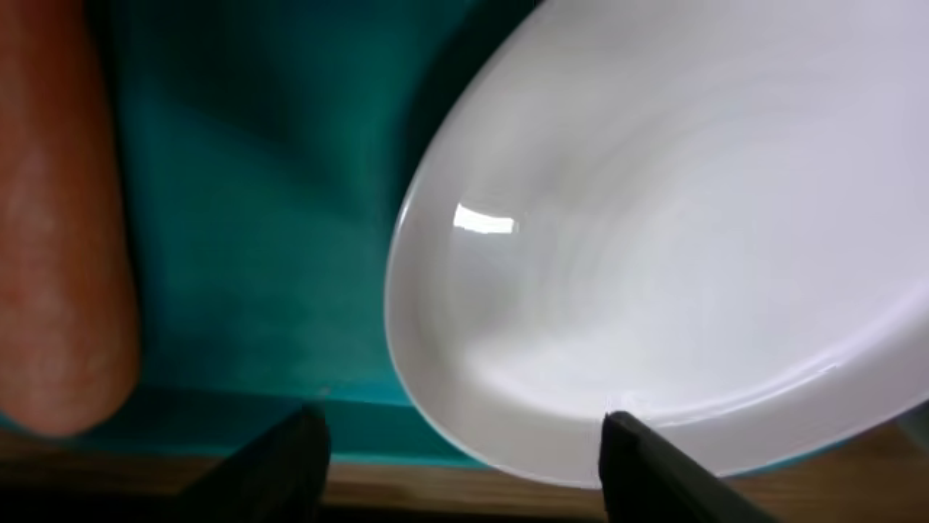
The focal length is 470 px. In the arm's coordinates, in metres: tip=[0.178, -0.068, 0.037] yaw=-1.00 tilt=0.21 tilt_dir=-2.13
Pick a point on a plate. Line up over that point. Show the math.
Plate: at (668, 218)
Going straight down, the gripper lands at: (448, 286)
Gap right in the image ≈ 0.059 m
Gap up in the image ≈ 0.019 m
Image right, in the arm's axes = (cos(yaw), sin(yaw)) = (cos(-1.00), sin(-1.00)) = (0.540, -0.841)
Image up, in the arm's axes = (-sin(yaw), cos(yaw)) = (0.841, 0.540)
Move = gap right · image right + gap up · image up = 0.059 · (0.540, -0.841) + 0.019 · (0.841, 0.540) = (0.048, -0.039) m
Target = tip + move = (0.178, -0.068) + (0.048, -0.039) = (0.226, -0.107) m
Length of the move = √(0.048² + (-0.039)²) = 0.062 m
Lined up before moving (within 0.02 m)? 0.062 ≥ 0.02, so no
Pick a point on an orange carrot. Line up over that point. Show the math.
Orange carrot: at (60, 218)
Going straight down, the gripper lands at: (448, 286)
Gap right in the image ≈ -0.077 m
Gap up in the image ≈ 0.035 m
Image right, in the arm's axes = (cos(yaw), sin(yaw)) = (cos(-1.00), sin(-1.00)) = (0.540, -0.841)
Image up, in the arm's axes = (-sin(yaw), cos(yaw)) = (0.841, 0.540)
Move = gap right · image right + gap up · image up = -0.077 · (0.540, -0.841) + 0.035 · (0.841, 0.540) = (-0.012, 0.084) m
Target = tip + move = (0.178, -0.068) + (-0.012, 0.084) = (0.166, 0.016) m
Length of the move = √((-0.012)² + 0.084²) = 0.085 m
Lined up before moving (within 0.02 m)? 0.085 ≥ 0.02, so no
